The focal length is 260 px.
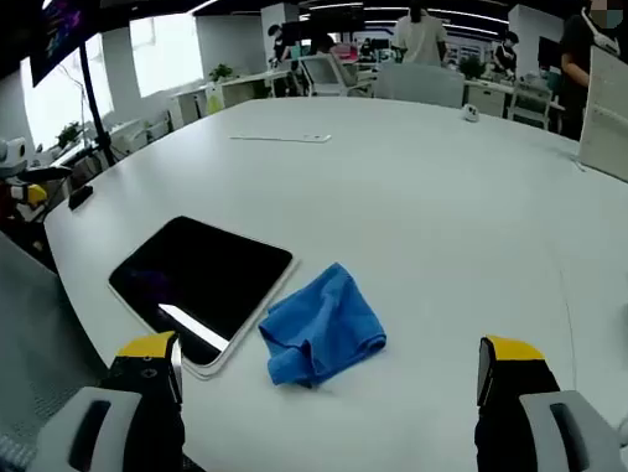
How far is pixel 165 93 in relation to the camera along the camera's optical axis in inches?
146.90

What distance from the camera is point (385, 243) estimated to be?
0.291 metres

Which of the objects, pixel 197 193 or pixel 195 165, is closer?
pixel 197 193

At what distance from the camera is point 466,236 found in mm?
284

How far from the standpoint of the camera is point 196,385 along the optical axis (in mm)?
175

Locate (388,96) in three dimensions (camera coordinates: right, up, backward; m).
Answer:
(0.380, 0.712, -1.158)

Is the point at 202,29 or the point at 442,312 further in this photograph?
the point at 202,29

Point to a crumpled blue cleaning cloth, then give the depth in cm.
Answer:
(322, 325), 18.8 cm

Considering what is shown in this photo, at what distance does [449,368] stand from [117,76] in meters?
5.173

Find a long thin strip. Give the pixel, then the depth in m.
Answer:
[280, 138], 0.628 m

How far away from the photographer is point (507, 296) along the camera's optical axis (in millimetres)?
207

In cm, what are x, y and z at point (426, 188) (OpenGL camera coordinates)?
(17.6, 7.2, -37.6)

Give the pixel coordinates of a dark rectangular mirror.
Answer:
(201, 284)

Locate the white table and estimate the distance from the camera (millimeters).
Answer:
(426,195), 362 millimeters

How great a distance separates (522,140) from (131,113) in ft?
16.636

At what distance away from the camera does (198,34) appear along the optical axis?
364.2cm

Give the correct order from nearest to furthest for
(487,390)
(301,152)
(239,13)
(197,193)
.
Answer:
(487,390)
(197,193)
(301,152)
(239,13)

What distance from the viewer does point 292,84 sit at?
3528mm

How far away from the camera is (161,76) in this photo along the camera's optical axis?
3530 mm

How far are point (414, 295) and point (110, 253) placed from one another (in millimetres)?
427

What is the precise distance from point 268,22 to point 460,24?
407.4 centimetres
